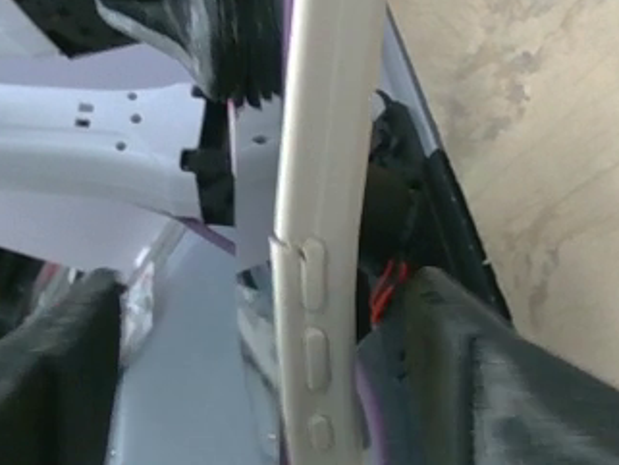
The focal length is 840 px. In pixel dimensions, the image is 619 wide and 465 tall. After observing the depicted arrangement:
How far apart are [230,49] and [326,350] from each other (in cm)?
6.1

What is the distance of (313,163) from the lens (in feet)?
0.379

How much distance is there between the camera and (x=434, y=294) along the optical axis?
0.137 meters

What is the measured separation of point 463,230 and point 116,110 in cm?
20.8

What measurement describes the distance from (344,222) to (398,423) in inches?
14.85

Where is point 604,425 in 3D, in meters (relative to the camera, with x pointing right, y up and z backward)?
(0.028, -0.018, -0.080)

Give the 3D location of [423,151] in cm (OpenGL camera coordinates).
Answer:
(7.5, 5.4, -55.6)

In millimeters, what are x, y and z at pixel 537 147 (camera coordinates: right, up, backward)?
(123, 46, -460)

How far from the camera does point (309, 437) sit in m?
0.135

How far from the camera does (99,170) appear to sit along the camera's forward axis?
0.456m

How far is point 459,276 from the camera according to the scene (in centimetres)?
47.0

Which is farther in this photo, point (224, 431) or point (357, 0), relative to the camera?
point (224, 431)

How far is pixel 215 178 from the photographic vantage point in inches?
17.55

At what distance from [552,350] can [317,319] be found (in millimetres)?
302

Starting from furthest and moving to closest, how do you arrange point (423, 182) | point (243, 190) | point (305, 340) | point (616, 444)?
point (423, 182) > point (243, 190) > point (305, 340) > point (616, 444)

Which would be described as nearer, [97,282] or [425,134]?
[97,282]

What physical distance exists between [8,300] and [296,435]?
168.7cm

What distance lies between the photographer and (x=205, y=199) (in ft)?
1.500

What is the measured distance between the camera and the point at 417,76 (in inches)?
23.66

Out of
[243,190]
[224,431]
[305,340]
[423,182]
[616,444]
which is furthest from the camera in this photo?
[224,431]

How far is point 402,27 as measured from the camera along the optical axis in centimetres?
64.4

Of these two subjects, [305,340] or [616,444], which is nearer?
[616,444]

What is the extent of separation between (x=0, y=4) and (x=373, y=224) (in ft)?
0.818
